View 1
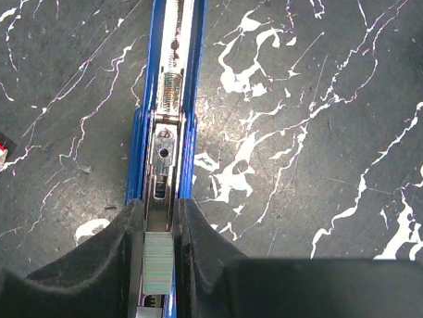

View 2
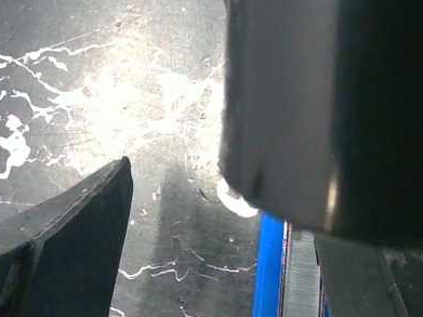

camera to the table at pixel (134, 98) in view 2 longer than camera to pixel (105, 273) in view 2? yes
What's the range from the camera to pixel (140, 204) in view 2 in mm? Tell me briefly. Approximately 192 mm.
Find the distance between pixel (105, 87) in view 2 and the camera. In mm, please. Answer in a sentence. That's 198 mm.
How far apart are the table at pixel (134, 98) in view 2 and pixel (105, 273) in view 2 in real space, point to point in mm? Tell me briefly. Around 94 mm, point to point.
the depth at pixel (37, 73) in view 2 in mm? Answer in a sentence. The camera is 205 mm from pixel (37, 73) in view 2.
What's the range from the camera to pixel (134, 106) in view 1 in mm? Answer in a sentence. That's 186 mm.
